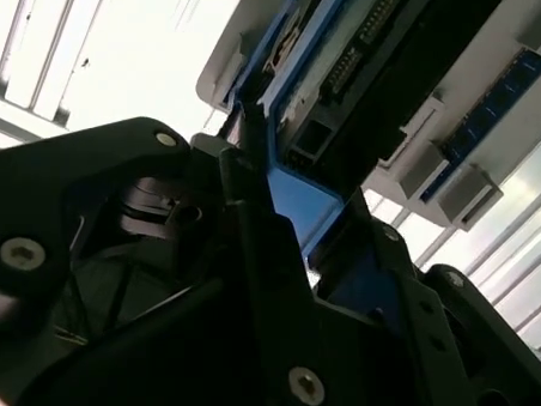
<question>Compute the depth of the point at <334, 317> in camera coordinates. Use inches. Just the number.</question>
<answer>3.5</answer>
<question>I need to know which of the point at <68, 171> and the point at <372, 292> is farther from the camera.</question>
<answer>point at <372, 292></answer>
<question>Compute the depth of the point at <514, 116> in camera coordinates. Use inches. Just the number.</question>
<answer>11.8</answer>
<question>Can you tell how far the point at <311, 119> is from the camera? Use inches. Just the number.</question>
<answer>4.5</answer>
